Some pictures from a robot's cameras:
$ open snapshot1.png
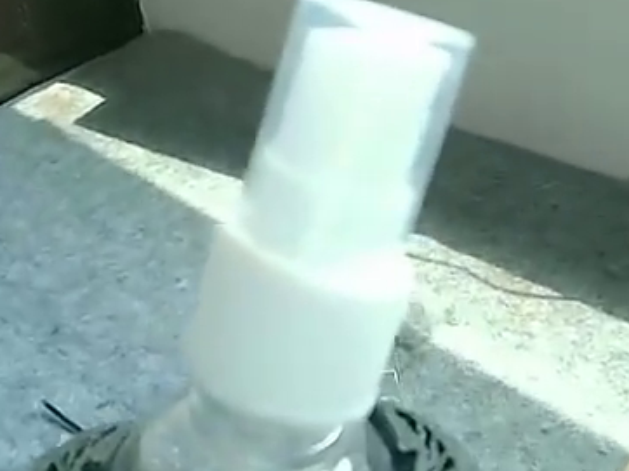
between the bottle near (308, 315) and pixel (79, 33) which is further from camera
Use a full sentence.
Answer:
From the camera's viewpoint, the farther of the bottle near (308, 315) and pixel (79, 33) is pixel (79, 33).
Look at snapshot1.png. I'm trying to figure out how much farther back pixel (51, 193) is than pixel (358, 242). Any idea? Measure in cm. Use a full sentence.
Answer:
The distance from the camera to pixel (51, 193) exceeds that to pixel (358, 242) by 44.8 centimeters.
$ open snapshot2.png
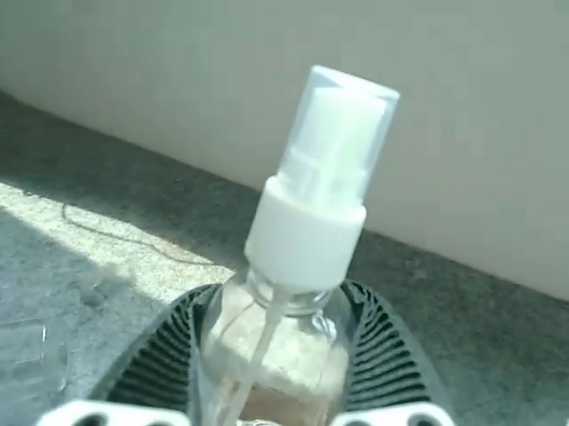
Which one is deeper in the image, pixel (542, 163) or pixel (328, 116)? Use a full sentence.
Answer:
Of pixel (328, 116) and pixel (542, 163), the camera is farther from pixel (542, 163).
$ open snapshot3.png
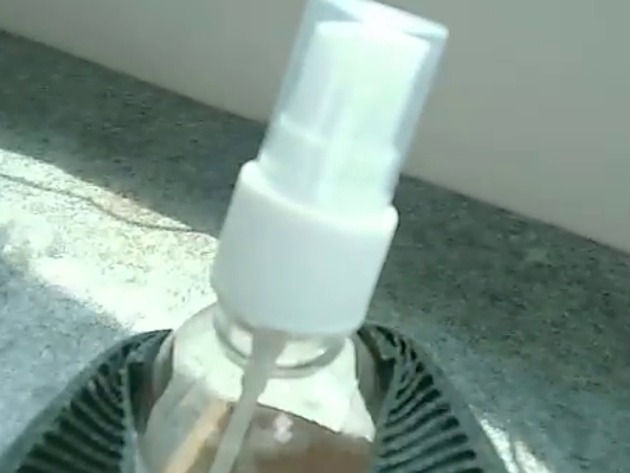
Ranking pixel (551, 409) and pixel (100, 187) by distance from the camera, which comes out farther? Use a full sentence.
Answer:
Of pixel (551, 409) and pixel (100, 187), the camera is farther from pixel (100, 187).
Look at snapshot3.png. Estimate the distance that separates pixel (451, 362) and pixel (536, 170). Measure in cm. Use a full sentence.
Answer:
Between pixel (451, 362) and pixel (536, 170), the distance is 12.1 centimeters.
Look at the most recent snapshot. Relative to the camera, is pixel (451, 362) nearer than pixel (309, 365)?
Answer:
No.
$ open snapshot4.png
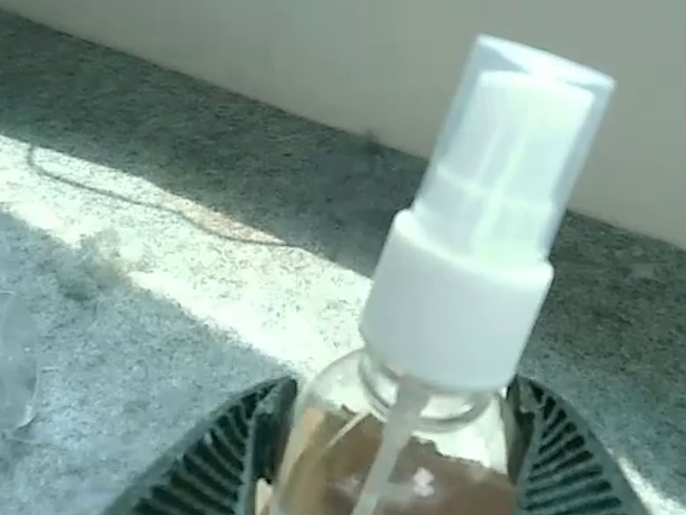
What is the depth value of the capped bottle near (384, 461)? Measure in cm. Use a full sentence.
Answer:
From the viewpoint of this photo, the capped bottle near (384, 461) is 8.9 centimeters away.
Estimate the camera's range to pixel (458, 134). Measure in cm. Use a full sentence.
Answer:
In this image, the depth of pixel (458, 134) is roughly 7.9 centimeters.
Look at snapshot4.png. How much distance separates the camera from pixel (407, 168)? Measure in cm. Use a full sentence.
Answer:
Pixel (407, 168) appears at a camera distance of 34.2 centimeters.
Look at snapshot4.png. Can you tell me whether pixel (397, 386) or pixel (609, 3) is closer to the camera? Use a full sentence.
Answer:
Of pixel (397, 386) and pixel (609, 3), the shallower in depth is pixel (397, 386).
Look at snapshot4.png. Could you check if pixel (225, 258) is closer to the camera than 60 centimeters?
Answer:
Yes.
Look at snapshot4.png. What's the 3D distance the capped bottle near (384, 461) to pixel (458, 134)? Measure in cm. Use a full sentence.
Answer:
The distance from the capped bottle near (384, 461) to pixel (458, 134) is 4.6 centimeters.
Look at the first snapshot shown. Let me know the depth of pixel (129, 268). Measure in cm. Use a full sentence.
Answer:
Along the camera's viewing axis, pixel (129, 268) is 45.7 centimeters out.
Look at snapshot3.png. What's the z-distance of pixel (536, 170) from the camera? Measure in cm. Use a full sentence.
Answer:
The range from the camera to pixel (536, 170) is 31.4 centimeters.
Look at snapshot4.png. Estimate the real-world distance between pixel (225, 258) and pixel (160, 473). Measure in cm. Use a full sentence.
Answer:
Measured point to point, pixel (225, 258) and pixel (160, 473) are 18.9 centimeters apart.
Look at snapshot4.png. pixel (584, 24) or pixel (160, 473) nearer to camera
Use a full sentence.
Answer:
Between pixel (584, 24) and pixel (160, 473), the one that comes first in depth is pixel (160, 473).
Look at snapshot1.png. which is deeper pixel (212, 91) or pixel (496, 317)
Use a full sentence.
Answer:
Looking at pixel (212, 91) and pixel (496, 317), the one further back is pixel (212, 91).
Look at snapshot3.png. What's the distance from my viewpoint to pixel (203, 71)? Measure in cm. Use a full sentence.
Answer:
Along the camera's viewing axis, pixel (203, 71) is 36.9 centimeters out.
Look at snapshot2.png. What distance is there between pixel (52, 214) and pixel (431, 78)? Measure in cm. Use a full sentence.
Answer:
Pixel (52, 214) and pixel (431, 78) are 31.3 centimeters apart.
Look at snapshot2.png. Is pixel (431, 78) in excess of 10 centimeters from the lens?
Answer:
Yes.
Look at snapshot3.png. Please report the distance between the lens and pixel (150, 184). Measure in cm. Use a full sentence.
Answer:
Relative to the camera, pixel (150, 184) sits at a depth of 30.7 centimeters.
